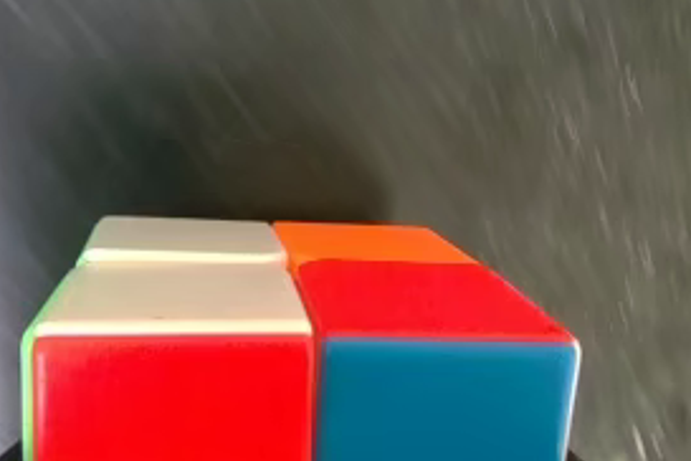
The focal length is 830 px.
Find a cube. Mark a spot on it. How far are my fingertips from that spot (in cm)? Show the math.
Where the fingertips would meet: pixel (299, 453), depth ≈ 9.9 cm
Cube: pixel (449, 363), depth ≈ 7.5 cm
Ahead = object depth - fingertip depth = 7.5 - 9.9 = -2.4 cm
Right of the fingertips ≈ 1.3 cm
Down from the fingertips ≈ -1.6 cm
Straight-line distance = √(ahead² + right² + down²) = √((-2.4)² + 1.3² + (-1.6)²) = 3.2 cm
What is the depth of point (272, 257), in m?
0.102
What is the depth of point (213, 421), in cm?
7.1
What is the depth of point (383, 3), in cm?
13.9
